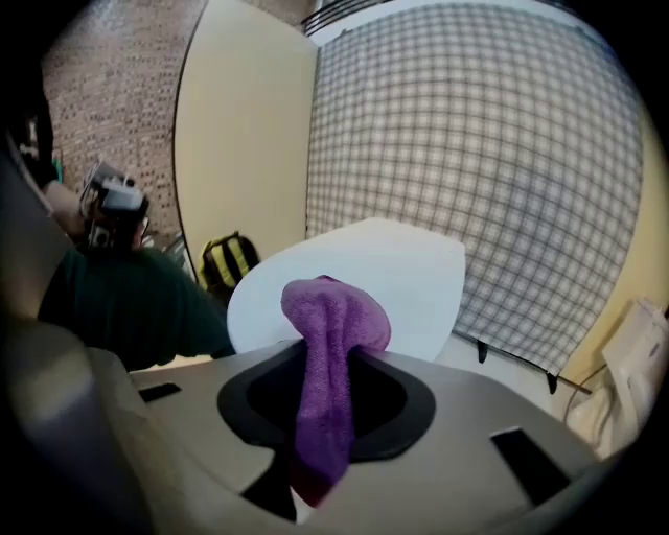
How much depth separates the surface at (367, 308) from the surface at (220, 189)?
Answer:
23.9 in
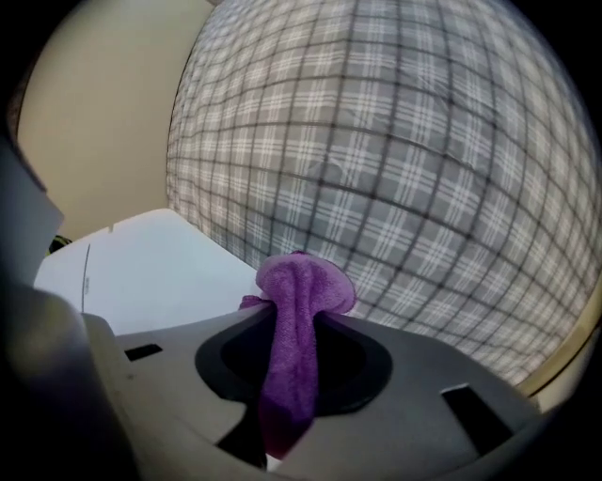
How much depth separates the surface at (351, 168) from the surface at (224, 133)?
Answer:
3.7 in
